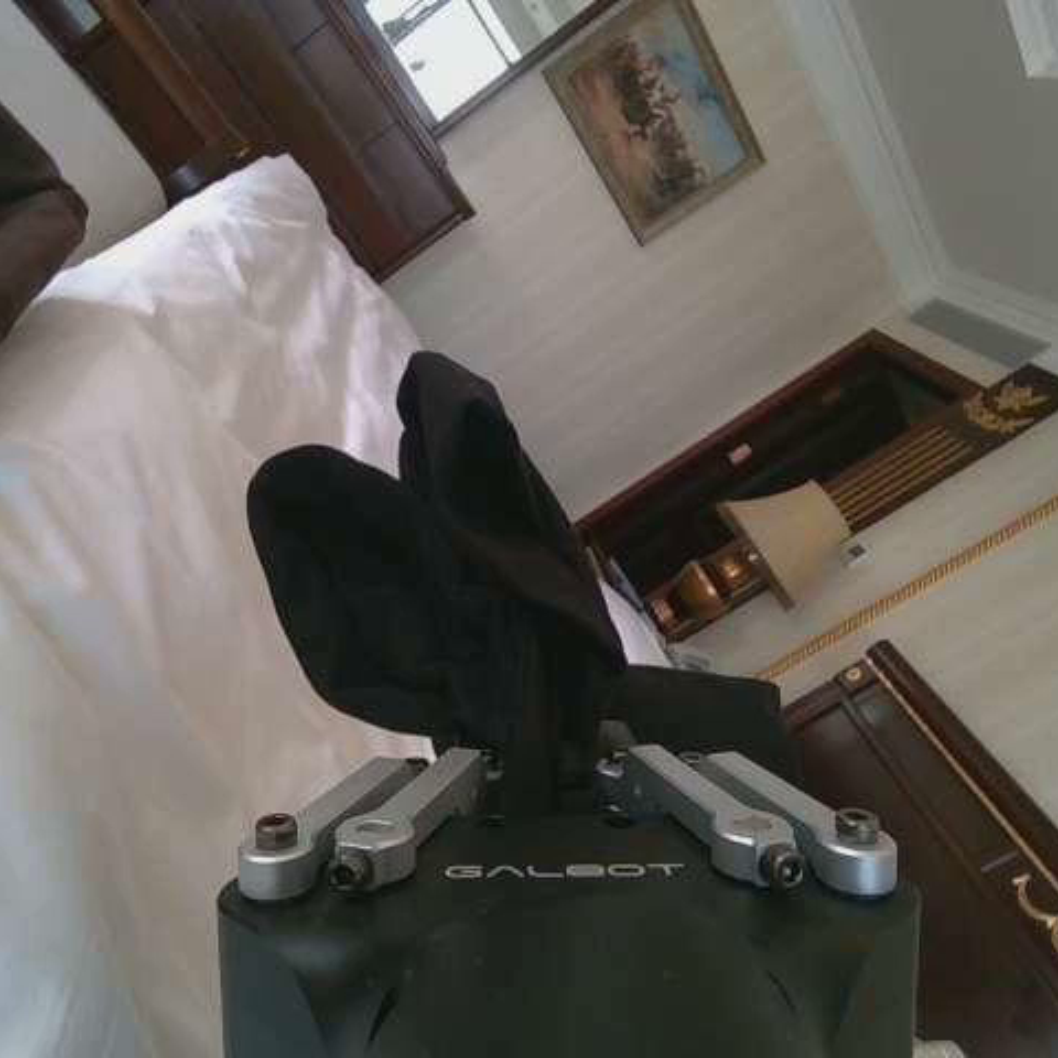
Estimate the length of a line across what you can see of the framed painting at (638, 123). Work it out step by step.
Real size ≈ 57.9 cm
Edge pixels: (589, 151), (724, 75)
Size in the image = √((724 − 589)² + (151 − 75)²) = 155 px
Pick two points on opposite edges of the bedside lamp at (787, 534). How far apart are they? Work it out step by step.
Real size ≈ 32.5 cm
Edge pixels: (749, 560), (834, 504)
Size in the image = √((834 − 749)² + (560 − 504)²) = 102 px
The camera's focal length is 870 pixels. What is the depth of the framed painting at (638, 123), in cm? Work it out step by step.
Distance = focal length × real size / size in the image = 870 × 57.9 / 155 = 325.0 cm
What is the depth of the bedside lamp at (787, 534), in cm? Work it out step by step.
Distance = focal length × real size / size in the image = 870 × 32.5 / 102 = 277.2 cm
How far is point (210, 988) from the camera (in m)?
0.315
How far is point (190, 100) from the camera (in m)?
1.558
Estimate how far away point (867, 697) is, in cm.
253.7
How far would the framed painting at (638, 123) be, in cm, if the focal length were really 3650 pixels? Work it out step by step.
Distance = focal length × real size / size in the image = 3650 × 57.9 / 155 = 1363.5 cm
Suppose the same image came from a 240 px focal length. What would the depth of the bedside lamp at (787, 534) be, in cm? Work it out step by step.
Distance = focal length × real size / size in the image = 240 × 32.5 / 102 = 76.5 cm
